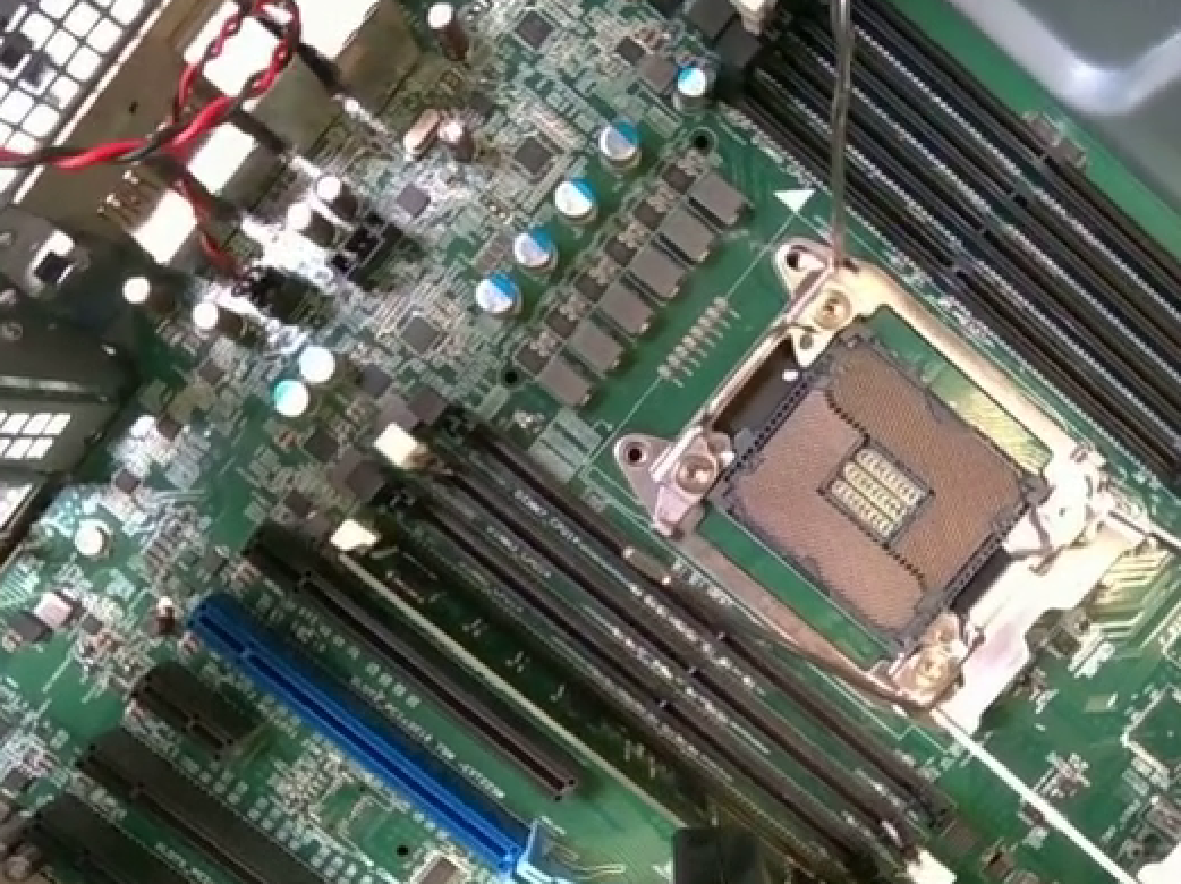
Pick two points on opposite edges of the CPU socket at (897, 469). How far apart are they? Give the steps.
Real size ≈ 7.9 cm
Edge pixels: (765, 627), (989, 360)
Size in pixels = √((989 - 765)² + (627 - 360)²) = 349 px
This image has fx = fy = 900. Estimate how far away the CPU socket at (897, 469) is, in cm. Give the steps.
Distance = focal length × real size / size in pixels = 900 × 7.9 / 349 = 20.4 cm
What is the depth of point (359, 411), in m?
0.199
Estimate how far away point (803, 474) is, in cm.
20.1
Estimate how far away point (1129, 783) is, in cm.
21.1
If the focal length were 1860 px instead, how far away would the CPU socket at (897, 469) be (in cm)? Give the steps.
Distance = focal length × real size / size in pixels = 1860 × 7.9 / 349 = 42.1 cm
